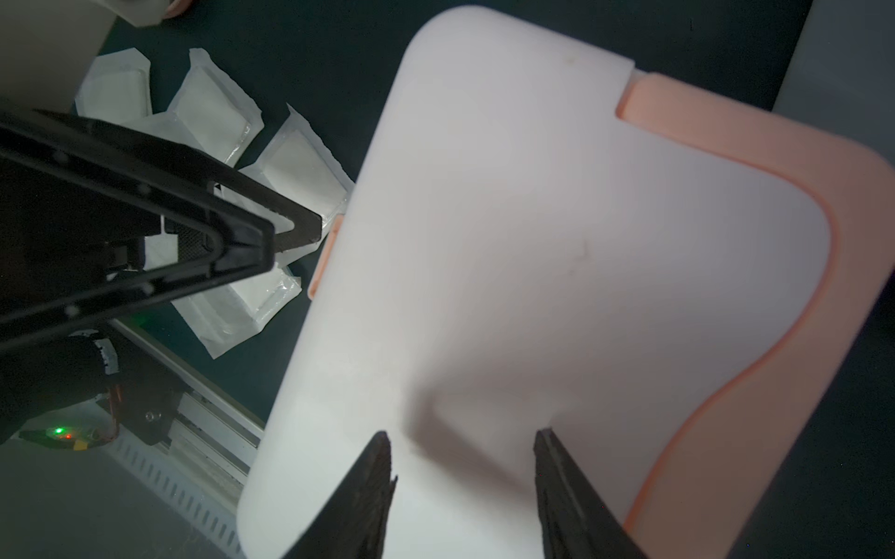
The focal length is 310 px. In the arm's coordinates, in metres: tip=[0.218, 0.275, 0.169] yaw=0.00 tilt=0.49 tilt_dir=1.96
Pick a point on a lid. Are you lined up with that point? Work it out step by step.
Lid: pixel (558, 242)
Going straight down, the gripper lands at: (462, 435)
Offset right in the image: about 0.030 m
Offset up in the image: about 0.061 m
Image right, in the arm's axes = (cos(yaw), sin(yaw)) = (cos(0.00), sin(0.00)) = (1.000, 0.000)
Image up, in the arm's axes = (-sin(yaw), cos(yaw)) = (0.000, 1.000)
Move = offset right * image right + offset up * image up = 0.030 * (1.000, 0.000) + 0.061 * (0.000, 1.000) = (0.030, 0.061) m
New position = tip + move = (0.218, 0.275) + (0.030, 0.061) = (0.248, 0.336) m
Distance to move = sqrt(0.030^2 + 0.061^2) = 0.068 m
Lined up (within 0.02 m)? 0.068 >= 0.02, so no
